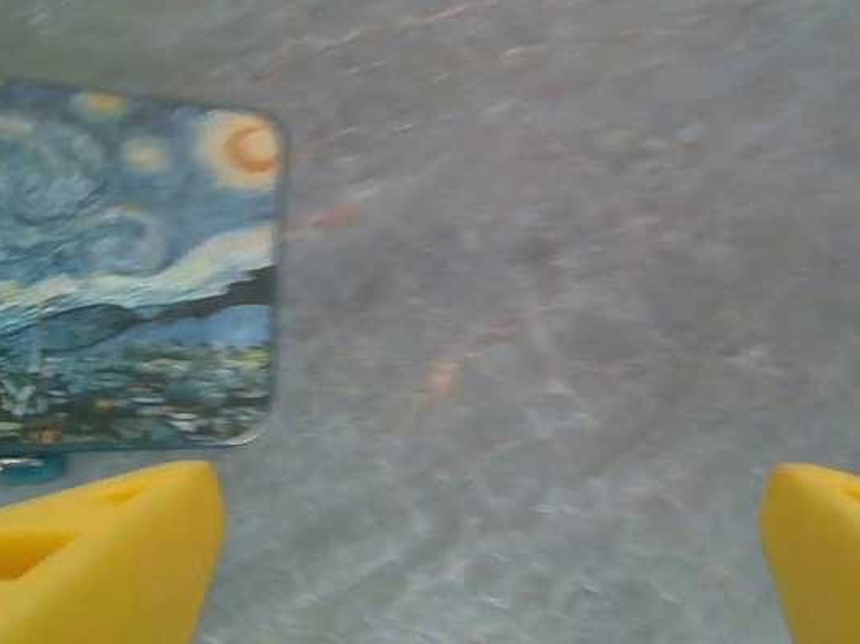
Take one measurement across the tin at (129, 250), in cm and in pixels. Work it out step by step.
Real span: about 12.9 cm
Edge pixels: (129, 93), (129, 450)
Span in the image = 450 - 93 = 357 px
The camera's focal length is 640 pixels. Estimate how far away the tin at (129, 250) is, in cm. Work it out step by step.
Depth = focal length * real span / span in the image = 640 * 12.9 / 357 = 23.1 cm
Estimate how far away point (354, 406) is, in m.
0.307
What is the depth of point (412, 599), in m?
0.291
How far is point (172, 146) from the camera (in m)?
0.237
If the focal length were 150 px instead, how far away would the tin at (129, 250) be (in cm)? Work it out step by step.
Depth = focal length * real span / span in the image = 150 * 12.9 / 357 = 5.4 cm
